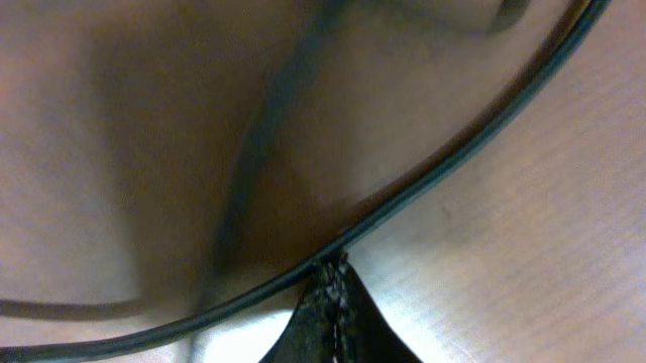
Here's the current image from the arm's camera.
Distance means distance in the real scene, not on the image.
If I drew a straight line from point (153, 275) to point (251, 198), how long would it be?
approx. 3.4 cm
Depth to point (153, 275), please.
approx. 8.9 cm
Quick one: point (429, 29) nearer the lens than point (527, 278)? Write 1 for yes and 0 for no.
1
